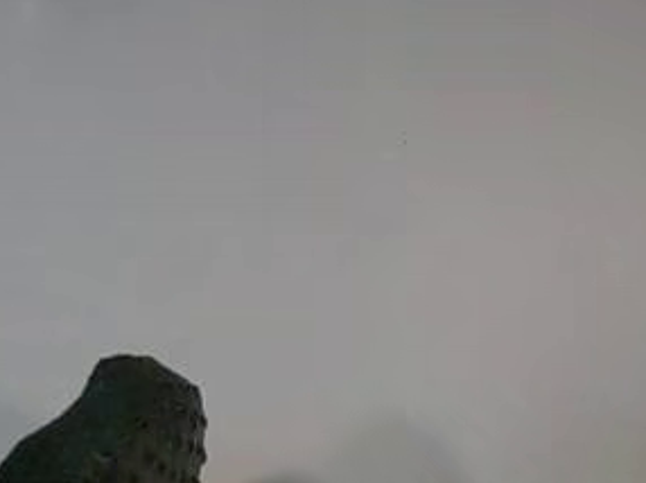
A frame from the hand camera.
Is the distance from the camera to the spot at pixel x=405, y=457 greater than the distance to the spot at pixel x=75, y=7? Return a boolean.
false
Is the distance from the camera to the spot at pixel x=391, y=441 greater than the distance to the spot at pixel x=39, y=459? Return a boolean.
true
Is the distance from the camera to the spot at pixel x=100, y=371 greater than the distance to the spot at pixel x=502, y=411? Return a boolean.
false
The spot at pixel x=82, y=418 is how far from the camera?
about 8.3 cm
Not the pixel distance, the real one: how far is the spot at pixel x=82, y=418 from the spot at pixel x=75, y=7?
about 20.3 cm
